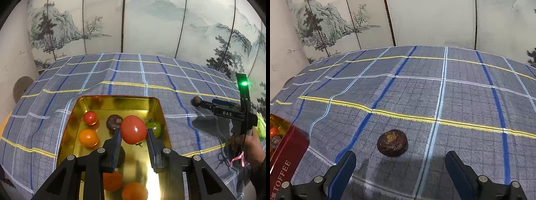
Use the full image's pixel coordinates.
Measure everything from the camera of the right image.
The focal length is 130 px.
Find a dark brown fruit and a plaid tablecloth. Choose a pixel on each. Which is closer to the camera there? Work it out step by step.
Dark brown fruit: at (391, 143), depth ~ 14.4 cm
Plaid tablecloth: at (464, 98), depth ~ 19.9 cm
Depths: 14.4 < 19.9
Answer: dark brown fruit
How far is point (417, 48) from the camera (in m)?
0.388
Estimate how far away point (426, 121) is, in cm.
17.9
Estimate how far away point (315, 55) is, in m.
1.273
